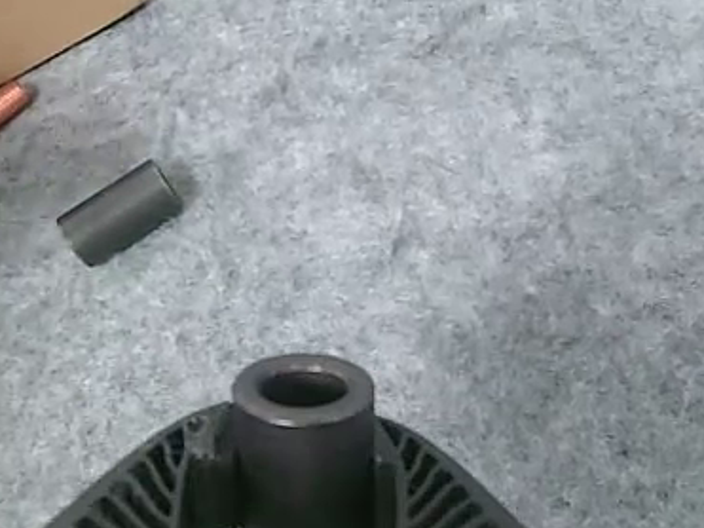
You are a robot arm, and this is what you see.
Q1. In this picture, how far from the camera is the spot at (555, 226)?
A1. 9.5 in

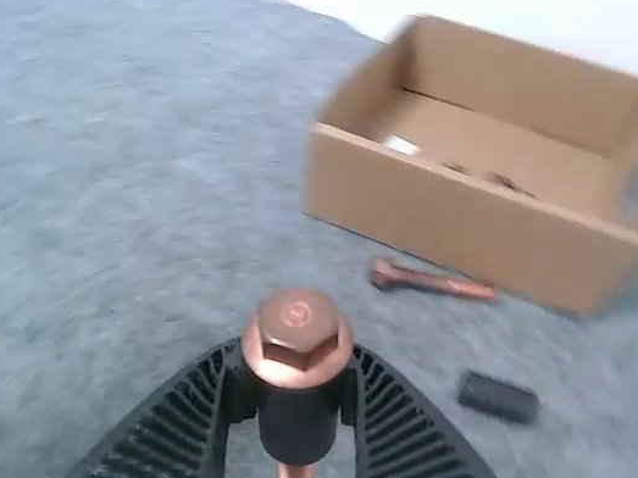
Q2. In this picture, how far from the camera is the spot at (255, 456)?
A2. 9.8 in

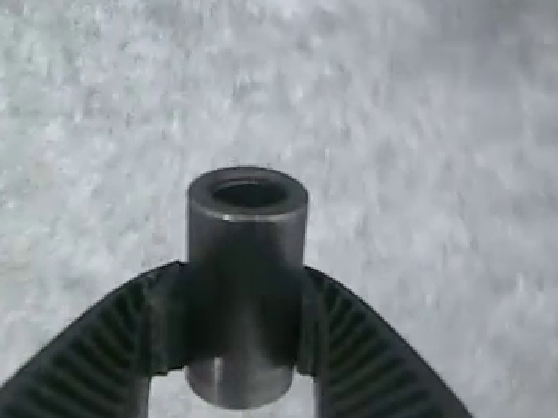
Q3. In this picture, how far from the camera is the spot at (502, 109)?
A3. 8.4 in

